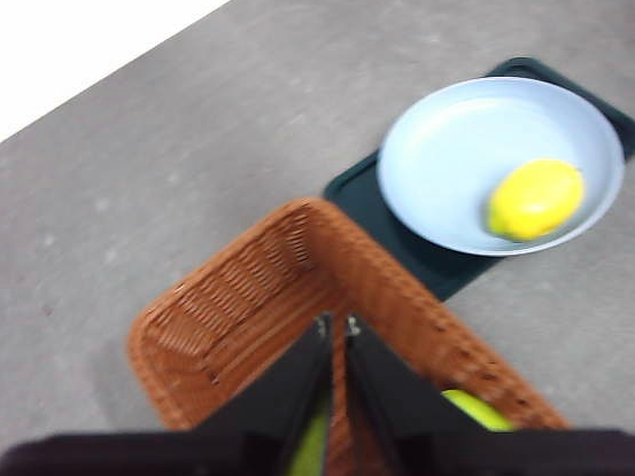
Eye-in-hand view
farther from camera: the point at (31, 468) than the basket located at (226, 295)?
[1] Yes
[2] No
[2] No
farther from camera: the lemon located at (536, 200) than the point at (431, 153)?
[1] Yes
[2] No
[2] No
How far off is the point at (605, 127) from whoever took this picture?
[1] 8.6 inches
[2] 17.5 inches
[2] 17.5 inches
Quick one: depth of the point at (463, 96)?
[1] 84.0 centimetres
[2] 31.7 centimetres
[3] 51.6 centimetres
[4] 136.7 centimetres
[3] 51.6 centimetres
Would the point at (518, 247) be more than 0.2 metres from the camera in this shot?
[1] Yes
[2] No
[1] Yes
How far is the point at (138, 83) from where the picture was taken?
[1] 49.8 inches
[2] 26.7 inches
[2] 26.7 inches
